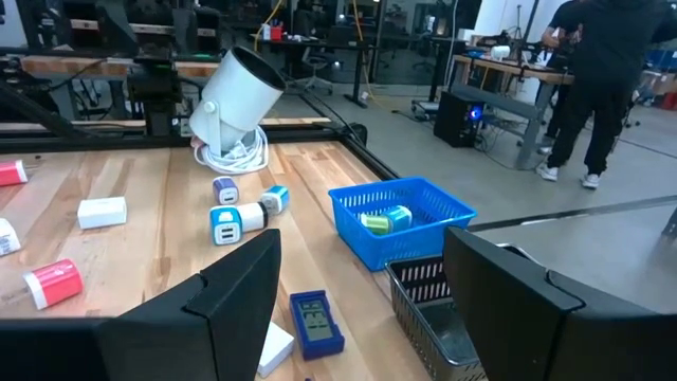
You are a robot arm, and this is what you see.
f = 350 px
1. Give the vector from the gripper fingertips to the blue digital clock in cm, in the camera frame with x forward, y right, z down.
(18.4, -2.4, 10.7)
